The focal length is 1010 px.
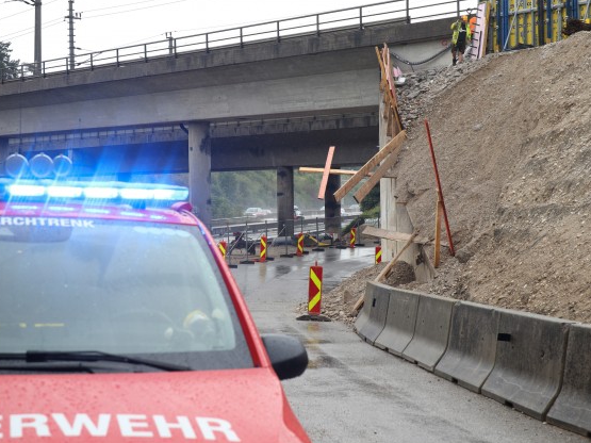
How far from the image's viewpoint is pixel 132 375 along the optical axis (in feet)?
12.1

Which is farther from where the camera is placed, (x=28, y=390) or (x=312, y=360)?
(x=312, y=360)

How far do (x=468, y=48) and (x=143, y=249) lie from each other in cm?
3050

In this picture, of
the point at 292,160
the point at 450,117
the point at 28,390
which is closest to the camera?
the point at 28,390

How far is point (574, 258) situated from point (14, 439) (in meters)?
11.8

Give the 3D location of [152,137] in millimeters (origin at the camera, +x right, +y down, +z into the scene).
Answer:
(-8085, -4736, 57410)

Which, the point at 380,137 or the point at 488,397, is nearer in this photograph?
the point at 488,397

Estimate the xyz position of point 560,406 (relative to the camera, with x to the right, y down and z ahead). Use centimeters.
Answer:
(239, 167, 915)

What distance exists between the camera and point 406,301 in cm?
1512

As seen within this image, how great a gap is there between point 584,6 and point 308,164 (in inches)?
1203

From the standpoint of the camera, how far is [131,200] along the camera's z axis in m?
4.77

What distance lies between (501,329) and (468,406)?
1.11 meters

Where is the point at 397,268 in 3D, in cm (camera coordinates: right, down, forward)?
(218, 101, 2158)

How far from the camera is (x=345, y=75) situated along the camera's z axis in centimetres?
3932

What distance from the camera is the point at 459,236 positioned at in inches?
775

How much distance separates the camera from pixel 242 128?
5485 centimetres

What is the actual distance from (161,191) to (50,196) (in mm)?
580

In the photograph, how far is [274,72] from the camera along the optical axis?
41322 mm

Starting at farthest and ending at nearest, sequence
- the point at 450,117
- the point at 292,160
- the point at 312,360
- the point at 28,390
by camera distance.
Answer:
the point at 292,160 → the point at 450,117 → the point at 312,360 → the point at 28,390

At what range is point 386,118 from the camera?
29272mm

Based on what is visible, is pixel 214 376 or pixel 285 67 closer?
pixel 214 376

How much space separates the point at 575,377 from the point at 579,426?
1.72 feet

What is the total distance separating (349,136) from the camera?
53634 millimetres
